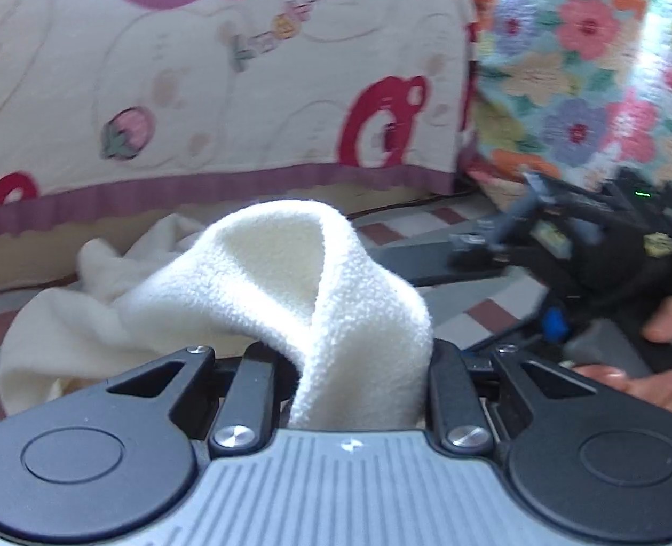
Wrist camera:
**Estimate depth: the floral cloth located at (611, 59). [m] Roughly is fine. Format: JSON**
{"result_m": 0.61}

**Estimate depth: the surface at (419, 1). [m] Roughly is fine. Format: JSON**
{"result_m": 0.60}

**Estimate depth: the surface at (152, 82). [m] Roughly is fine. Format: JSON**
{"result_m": 0.42}

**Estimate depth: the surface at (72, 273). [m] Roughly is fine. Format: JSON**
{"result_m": 0.47}

